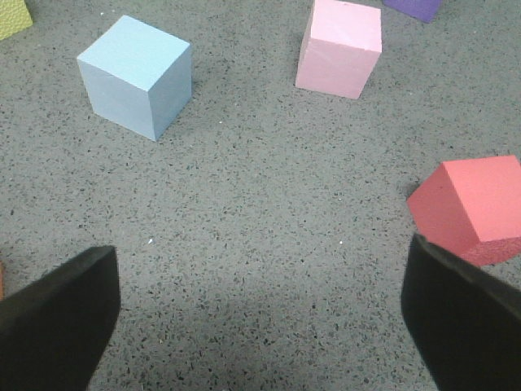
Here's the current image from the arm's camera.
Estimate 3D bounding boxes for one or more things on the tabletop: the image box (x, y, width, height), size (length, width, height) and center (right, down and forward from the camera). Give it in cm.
1. light blue cube: [77, 15, 114, 126], [6.1, 6.0, 6.1], [-9.6, -9.0, 32.0] cm

